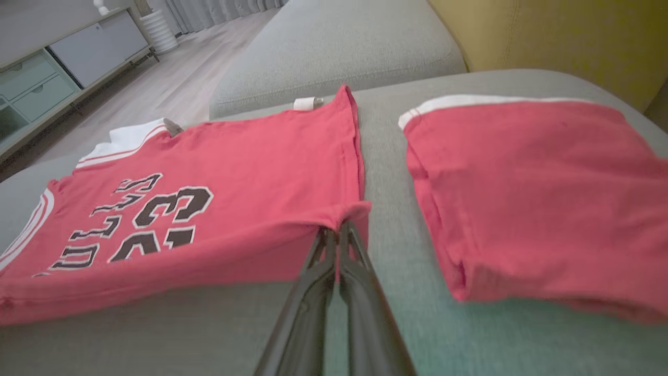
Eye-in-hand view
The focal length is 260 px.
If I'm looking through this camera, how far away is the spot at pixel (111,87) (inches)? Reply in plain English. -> The camera depth at the spot at pixel (111,87) is 89.9 in.
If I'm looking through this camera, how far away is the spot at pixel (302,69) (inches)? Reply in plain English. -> The camera depth at the spot at pixel (302,69) is 20.0 in.
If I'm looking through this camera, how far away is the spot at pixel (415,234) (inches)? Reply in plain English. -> The camera depth at the spot at pixel (415,234) is 7.0 in.
